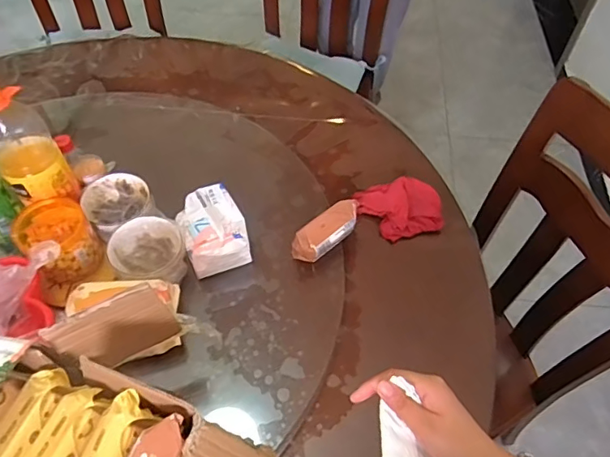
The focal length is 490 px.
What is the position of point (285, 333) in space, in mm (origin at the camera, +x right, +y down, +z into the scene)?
(-30, 167, 788)

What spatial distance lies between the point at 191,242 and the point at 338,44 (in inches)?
45.48

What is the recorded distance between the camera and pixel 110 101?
108.7 centimetres

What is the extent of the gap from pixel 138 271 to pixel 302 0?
1177 mm

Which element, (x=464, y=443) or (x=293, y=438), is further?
(x=293, y=438)

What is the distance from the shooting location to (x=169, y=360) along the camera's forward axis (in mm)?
759

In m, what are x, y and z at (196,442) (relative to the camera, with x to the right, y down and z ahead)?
(-0.109, 0.215, 0.504)

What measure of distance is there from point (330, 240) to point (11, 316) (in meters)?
0.48

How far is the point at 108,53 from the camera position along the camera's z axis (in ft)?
3.86

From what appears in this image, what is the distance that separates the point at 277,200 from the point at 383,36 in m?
0.98

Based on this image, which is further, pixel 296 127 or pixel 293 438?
pixel 296 127

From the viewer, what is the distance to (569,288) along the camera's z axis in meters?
0.99

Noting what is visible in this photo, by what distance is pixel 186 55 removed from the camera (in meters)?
1.18

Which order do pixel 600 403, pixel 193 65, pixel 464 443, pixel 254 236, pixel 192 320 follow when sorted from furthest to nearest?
1. pixel 600 403
2. pixel 193 65
3. pixel 254 236
4. pixel 192 320
5. pixel 464 443

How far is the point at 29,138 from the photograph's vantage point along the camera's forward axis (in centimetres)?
74.4

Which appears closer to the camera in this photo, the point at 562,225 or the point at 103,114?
the point at 562,225

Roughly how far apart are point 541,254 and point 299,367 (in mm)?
604

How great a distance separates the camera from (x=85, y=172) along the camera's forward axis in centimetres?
86.4

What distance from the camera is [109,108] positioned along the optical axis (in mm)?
1079

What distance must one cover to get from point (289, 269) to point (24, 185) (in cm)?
42.1

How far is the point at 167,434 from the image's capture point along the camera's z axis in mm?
495

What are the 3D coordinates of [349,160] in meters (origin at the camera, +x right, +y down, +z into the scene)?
(0.090, -0.138, 1.001)

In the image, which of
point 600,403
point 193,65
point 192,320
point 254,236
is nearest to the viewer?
point 192,320
